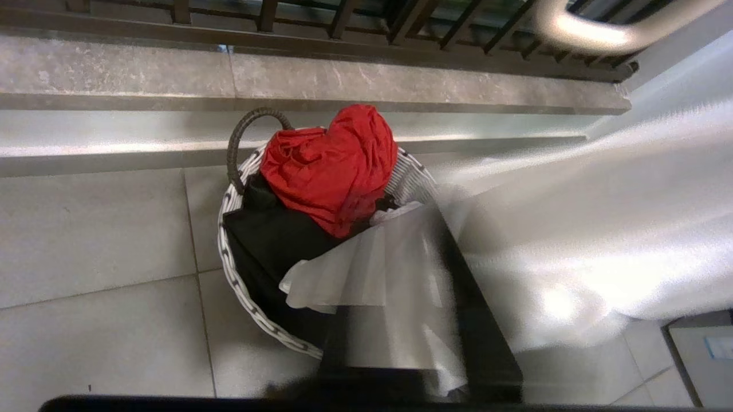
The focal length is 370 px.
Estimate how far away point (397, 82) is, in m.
0.768
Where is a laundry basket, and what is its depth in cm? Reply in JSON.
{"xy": [410, 186], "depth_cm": 65.1}
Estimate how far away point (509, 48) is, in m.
0.886
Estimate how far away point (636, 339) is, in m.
1.198
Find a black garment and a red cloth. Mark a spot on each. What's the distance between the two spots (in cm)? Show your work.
Black garment: pixel (276, 236), depth ≈ 49.6 cm
Red cloth: pixel (327, 167), depth ≈ 52.0 cm
Offset across the image ≈ 11.5 cm
Depth offset = 52.0 − 49.6 = 2.4 cm
Total distance = √(offset across the image² + depth offset²) = √(11.5² + 2.4²) = 11.7 cm
